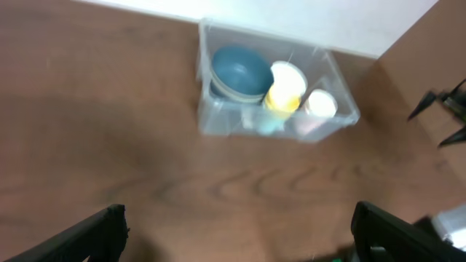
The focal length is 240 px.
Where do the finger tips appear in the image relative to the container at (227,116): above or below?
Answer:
below
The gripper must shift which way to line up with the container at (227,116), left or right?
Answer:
left
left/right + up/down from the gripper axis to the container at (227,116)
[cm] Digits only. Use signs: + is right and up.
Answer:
(-1.5, -11.7)
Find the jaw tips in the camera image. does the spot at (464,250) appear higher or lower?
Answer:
lower
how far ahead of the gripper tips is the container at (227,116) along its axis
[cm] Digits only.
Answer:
38.4
